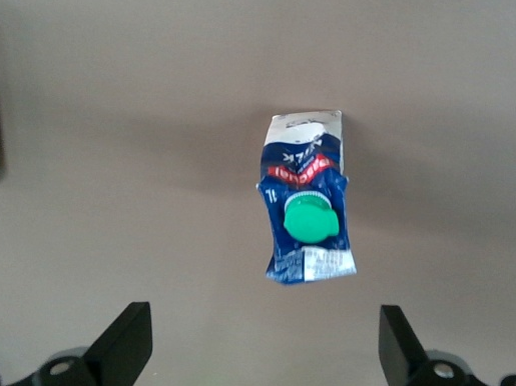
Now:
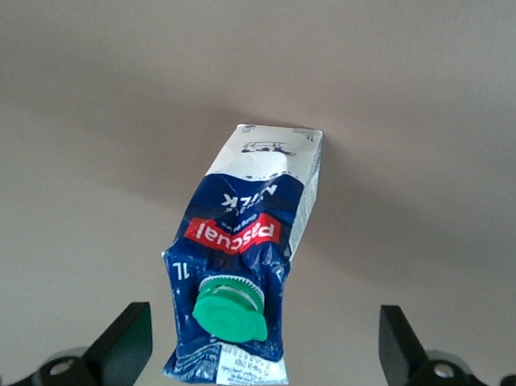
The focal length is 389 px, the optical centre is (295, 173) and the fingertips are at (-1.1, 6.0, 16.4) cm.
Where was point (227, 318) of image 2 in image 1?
[309, 221]
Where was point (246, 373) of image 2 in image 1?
[326, 267]
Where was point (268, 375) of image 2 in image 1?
[342, 264]
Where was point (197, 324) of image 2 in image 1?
[287, 233]
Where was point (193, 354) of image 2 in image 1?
[286, 258]
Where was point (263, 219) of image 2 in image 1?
[319, 156]
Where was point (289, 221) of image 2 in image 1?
[336, 160]
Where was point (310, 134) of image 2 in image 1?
[332, 112]
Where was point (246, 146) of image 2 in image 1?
[288, 124]
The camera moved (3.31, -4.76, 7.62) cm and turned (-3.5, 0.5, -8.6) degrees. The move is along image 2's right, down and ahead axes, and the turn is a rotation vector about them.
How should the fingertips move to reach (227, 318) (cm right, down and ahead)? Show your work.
Same point in image 1: (309, 221)
Lens distortion: small
Without the rotation = (309, 221) rotated by (3.5, -0.5, 8.6) degrees = (300, 198)
Parallax in y = 198 − 318 = -120 px
Pixels from centre = 198 − 173 = 25 px
Depth = (focal length × move down − pixels from centre × move ahead) ÷ parallax = (389 × (-4.76) − 25 × 7.62) ÷ (-120) = (-1851.64 − 190.5) ÷ (-120) = -2042.14 ÷ (-120) = 17.0 cm
Right of the camera = (x − centre x) × depth ÷ focal length = (227 − 295) × 17.0 ÷ 389 = -3.0 cm
Down from the camera = (y − centre y) × depth ÷ focal length = (318 − 173) × 17.0 ÷ 389 = 6.3 cm
From the fingertips = (right, down, depth) − fingertips = (-3.0, 6.3, 17.0) − (-1.1, 6.0, 16.4) = (-1.9, 0.3, 0.6) cm
Would the fingertips close on that exact spot? maybe
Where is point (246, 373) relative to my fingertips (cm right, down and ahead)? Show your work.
Same point in image 1: (326, 267)
Lens distortion: small
Without the rotation = (326, 267) rotated by (3.5, -0.5, 8.6) degrees = (310, 245)
Parallax in y = 245 − 373 = -128 px
Pixels from centre = 245 − 173 = 72 px
Depth = (focal length × move down − pixels from centre × move ahead) ÷ parallax = (389 × (-4.76) − 72 × 7.62) ÷ (-128) = (-1851.64 − 548.64) ÷ (-128) = -2400.28 ÷ (-128) = 18.8 cm
Right of the camera ≈ -2.3 cm
Down from the camera ≈ 9.8 cm
From the fingertips = (right, down, depth) − fingertips = (-2.3, 9.8, 18.8) − (-1.1, 6.0, 16.4) = (-1.2, 3.8, 2.4) cm
Would the fingertips close on that exact spot? no
